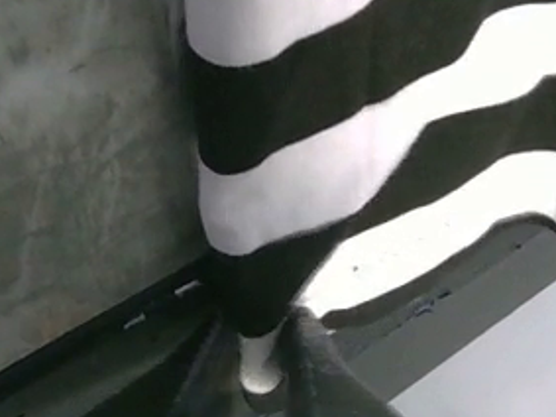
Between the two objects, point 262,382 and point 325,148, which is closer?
point 325,148

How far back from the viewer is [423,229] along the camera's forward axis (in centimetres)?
14.9

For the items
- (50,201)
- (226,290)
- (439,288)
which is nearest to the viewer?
(50,201)

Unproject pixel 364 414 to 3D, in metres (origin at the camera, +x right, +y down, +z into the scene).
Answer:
(0.010, 0.024, 0.091)

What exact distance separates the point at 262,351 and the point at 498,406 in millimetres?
270

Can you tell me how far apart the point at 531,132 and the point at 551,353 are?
24.4 cm

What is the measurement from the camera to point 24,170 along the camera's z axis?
98 millimetres

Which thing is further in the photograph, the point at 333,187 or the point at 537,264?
the point at 537,264

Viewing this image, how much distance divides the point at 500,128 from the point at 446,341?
115 millimetres

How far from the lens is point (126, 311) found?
0.133m

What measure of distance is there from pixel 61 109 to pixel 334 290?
66 millimetres

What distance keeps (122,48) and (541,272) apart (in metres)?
0.200

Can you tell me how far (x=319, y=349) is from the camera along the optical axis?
0.379 feet

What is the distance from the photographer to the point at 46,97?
92 millimetres

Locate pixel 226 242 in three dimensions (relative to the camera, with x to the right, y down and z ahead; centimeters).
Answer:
(-0.8, 0.5, 11.8)

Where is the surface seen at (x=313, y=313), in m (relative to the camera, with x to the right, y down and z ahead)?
(0.006, 0.019, 0.140)

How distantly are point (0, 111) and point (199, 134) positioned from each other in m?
0.029

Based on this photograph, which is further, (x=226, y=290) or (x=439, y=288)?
(x=439, y=288)

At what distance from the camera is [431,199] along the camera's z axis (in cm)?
14.4

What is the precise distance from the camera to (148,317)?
13.7cm

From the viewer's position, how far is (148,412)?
3.57 inches

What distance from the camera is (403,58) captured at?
0.366 ft

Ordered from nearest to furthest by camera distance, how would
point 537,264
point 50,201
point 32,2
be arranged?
point 32,2, point 50,201, point 537,264
